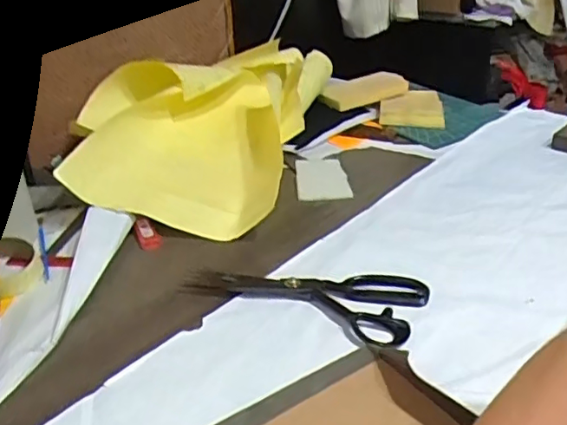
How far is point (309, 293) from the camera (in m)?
0.579
